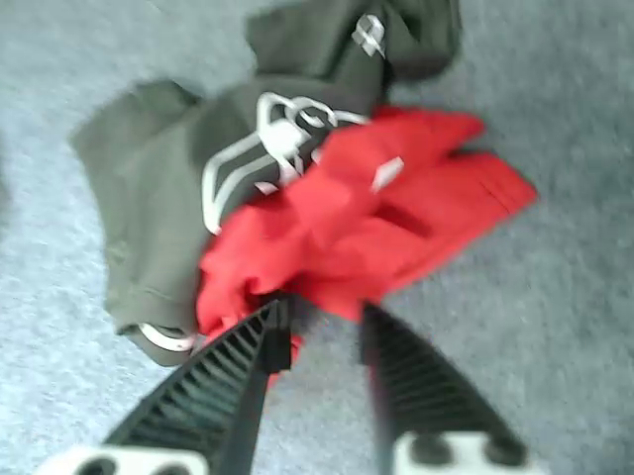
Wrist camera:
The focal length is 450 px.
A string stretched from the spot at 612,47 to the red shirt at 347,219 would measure 18 cm.
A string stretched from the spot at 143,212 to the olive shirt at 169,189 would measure 3 cm.
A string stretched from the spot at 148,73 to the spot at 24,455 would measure 34 cm.
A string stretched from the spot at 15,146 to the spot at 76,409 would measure 23 cm.
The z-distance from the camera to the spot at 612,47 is 25 cm.
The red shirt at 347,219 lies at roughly 22 cm from the camera.
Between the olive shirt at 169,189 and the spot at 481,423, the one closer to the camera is the spot at 481,423.
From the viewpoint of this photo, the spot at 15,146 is 39 cm away.
